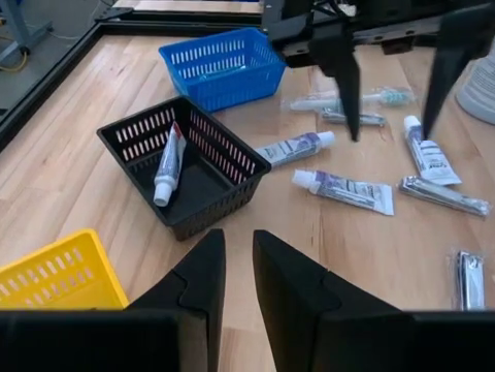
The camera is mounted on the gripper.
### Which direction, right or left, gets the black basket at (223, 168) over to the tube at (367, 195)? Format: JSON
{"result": "right"}

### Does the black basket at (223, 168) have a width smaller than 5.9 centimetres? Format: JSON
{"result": false}

